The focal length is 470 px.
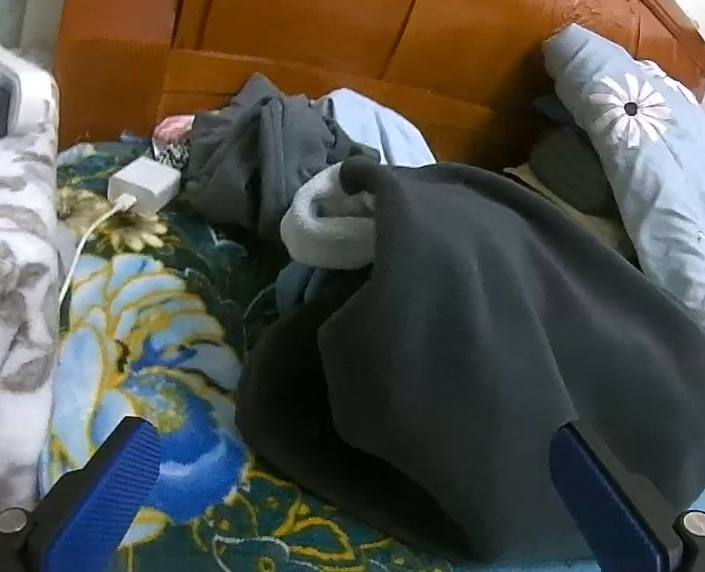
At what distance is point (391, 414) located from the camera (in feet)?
0.56

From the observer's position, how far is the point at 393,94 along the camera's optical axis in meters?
0.62

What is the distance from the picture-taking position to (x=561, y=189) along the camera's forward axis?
69.2 cm

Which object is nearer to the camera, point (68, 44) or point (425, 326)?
point (425, 326)

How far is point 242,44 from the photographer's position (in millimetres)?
478

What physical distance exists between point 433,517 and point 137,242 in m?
0.22

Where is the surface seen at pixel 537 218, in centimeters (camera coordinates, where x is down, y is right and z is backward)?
(-3.1, 8.5, -20.3)

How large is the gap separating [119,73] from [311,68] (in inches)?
9.16

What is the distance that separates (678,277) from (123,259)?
24.35 inches

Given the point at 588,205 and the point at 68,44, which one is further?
the point at 588,205

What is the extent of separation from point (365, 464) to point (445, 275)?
0.10 m

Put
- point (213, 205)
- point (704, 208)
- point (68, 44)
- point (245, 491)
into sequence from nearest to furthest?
point (245, 491)
point (213, 205)
point (68, 44)
point (704, 208)

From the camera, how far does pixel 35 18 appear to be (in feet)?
1.23

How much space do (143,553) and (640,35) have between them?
1222 millimetres

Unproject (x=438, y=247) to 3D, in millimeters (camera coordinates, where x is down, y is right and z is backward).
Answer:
(-14, 31, -167)

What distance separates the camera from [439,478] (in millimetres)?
174

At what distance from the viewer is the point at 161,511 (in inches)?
6.74

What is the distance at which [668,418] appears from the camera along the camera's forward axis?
7.87 inches

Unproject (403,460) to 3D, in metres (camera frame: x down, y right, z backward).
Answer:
(0.068, 0.020, -0.175)

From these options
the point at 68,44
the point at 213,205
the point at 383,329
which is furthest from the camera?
the point at 68,44

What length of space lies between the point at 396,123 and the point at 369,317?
42.8cm

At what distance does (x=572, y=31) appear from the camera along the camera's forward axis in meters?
0.59
